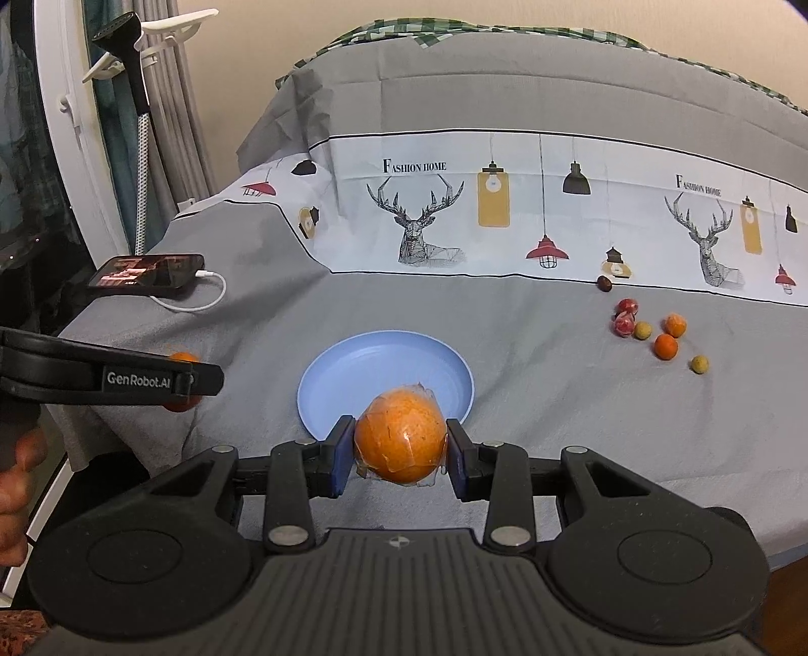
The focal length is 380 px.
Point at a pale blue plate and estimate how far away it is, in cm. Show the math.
Pixel: (360, 367)
Endpoints: (298, 392), (469, 369)
Apparent span = √((469 - 298)² + (392 - 369)²) = 173 px
Real span ≈ 20.6 cm
Distance from the camera = focal length · real span / apparent span = 380 · 20.6 / 173 = 45.2 cm
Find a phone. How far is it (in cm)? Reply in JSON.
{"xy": [127, 274], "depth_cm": 39.1}
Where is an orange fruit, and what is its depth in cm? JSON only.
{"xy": [399, 436], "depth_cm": 12.6}
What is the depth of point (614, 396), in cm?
40.9
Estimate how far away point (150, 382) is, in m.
0.12
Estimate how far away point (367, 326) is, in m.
0.56
